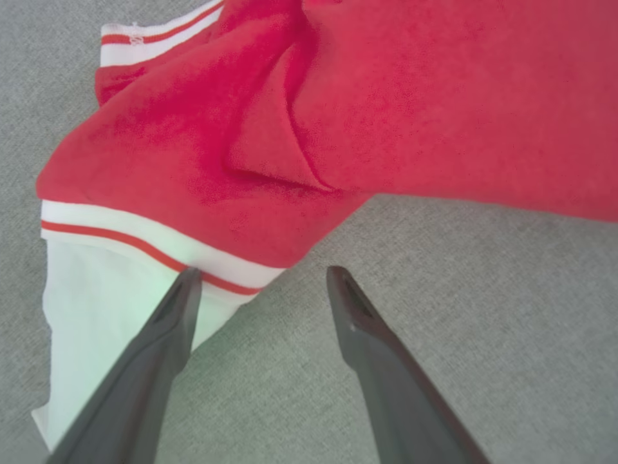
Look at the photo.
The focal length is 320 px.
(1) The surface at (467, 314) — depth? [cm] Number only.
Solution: 16.4
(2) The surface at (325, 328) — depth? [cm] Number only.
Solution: 16.0
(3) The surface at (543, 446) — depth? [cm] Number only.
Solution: 17.3
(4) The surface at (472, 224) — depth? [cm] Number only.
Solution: 16.2
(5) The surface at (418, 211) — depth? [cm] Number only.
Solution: 16.1
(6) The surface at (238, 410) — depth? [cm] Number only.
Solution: 16.0
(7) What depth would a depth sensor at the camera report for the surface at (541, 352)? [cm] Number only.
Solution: 16.8
